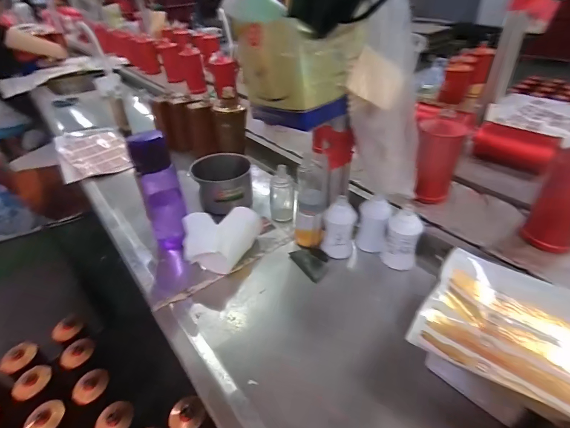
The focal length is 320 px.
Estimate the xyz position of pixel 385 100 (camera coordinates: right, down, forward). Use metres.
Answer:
(0.145, -0.164, 0.461)

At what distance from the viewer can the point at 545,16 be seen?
0.835 metres

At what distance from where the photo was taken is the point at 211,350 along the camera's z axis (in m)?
0.459

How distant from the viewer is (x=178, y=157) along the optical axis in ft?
2.855

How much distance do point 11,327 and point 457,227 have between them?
179.2 cm

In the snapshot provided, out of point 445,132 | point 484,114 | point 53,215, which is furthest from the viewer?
point 53,215

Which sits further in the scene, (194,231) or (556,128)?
(556,128)

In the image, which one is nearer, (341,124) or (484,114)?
(341,124)

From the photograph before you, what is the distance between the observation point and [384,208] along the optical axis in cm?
57.4

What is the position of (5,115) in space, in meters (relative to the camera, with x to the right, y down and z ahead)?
(-1.581, -0.555, 1.805)

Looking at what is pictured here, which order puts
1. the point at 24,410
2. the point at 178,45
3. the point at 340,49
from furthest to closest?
the point at 178,45 → the point at 24,410 → the point at 340,49

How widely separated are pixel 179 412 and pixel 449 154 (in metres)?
0.860

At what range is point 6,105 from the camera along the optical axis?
175.4cm

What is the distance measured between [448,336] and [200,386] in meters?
0.318

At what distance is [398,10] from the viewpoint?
409 mm

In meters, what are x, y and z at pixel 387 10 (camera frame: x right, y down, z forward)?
(0.132, -0.261, 0.409)

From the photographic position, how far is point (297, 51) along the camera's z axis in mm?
388

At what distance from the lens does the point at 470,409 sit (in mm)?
410

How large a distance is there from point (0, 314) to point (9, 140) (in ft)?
3.678

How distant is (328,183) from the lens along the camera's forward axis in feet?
2.114

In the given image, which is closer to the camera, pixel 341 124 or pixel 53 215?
pixel 341 124

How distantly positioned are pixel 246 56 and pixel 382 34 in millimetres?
184

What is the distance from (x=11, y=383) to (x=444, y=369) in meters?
1.072
